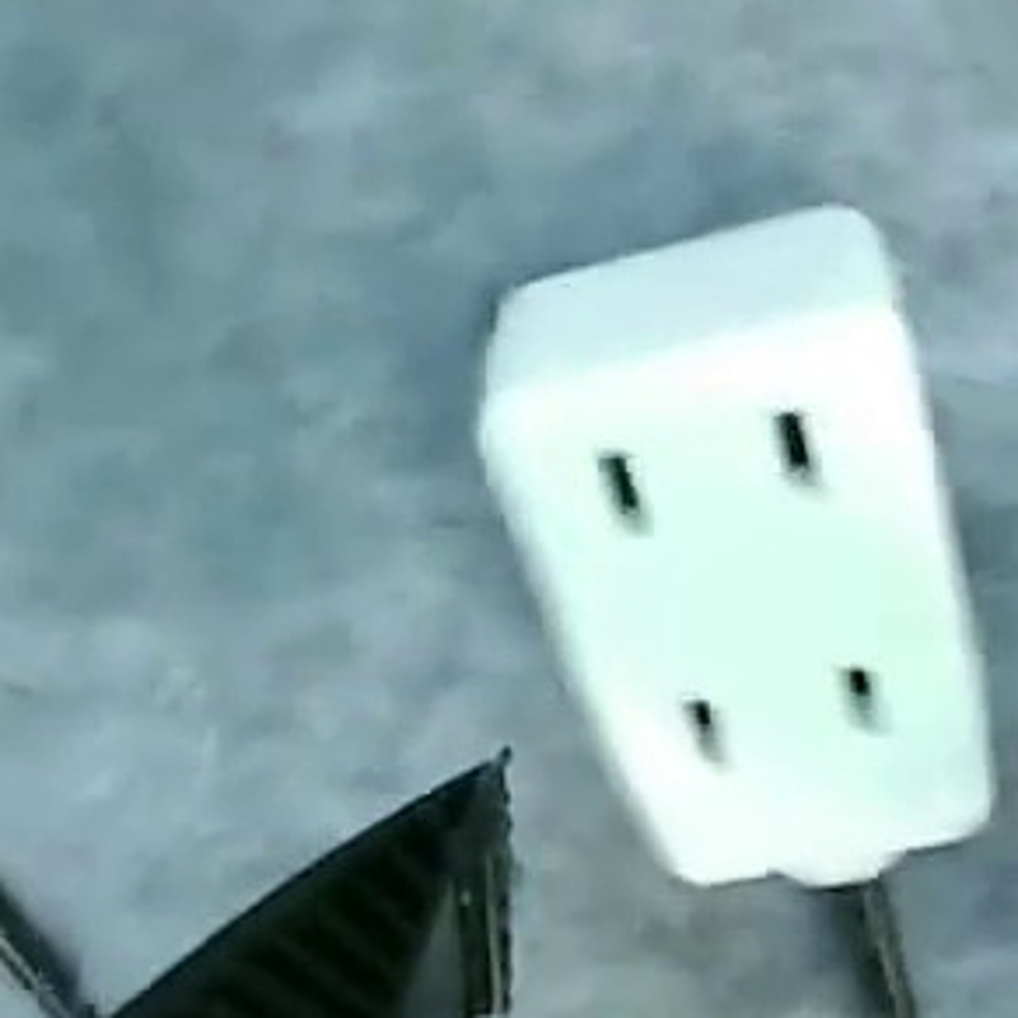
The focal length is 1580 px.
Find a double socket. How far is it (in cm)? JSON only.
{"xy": [739, 547], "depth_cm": 11.6}
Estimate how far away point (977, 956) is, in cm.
14.9
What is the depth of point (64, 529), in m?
0.133
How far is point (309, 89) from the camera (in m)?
0.113
